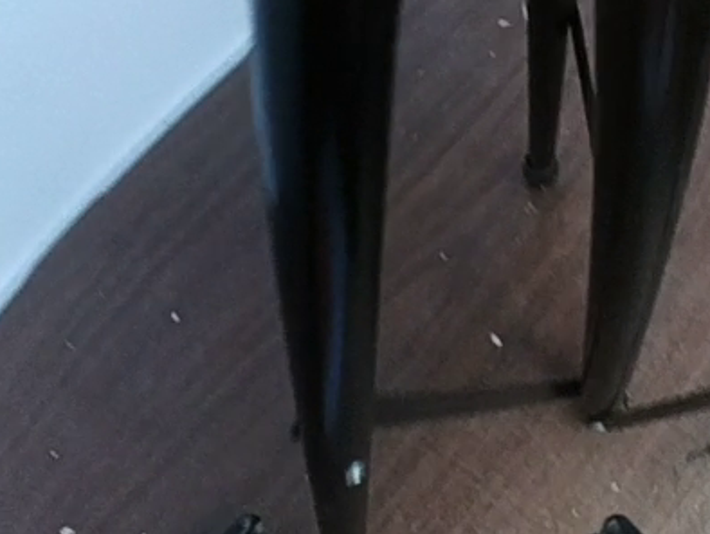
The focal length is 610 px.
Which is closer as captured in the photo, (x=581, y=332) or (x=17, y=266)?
(x=581, y=332)

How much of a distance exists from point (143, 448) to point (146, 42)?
0.930 feet

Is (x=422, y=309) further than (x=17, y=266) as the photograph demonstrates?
No

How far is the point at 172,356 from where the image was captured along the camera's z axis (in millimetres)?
325

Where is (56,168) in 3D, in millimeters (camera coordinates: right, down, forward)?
(-220, -69, 407)

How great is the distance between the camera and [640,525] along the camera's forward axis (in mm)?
213

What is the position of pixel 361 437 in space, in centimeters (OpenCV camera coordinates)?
(0.1, 3.0, 10.3)

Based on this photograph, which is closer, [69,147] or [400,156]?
[400,156]

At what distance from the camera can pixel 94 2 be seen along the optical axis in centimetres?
36.6

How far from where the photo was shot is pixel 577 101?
32.8 centimetres

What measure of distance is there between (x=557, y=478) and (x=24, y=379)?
0.321 meters

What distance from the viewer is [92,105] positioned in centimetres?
40.5

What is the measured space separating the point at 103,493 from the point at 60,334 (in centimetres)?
11.4

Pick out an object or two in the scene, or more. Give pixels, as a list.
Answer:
- thin tubular tripod legs (328, 237)

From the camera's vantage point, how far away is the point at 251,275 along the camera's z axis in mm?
335

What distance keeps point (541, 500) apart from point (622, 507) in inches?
1.35

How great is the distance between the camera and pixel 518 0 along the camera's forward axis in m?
0.385

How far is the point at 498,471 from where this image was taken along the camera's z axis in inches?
9.59
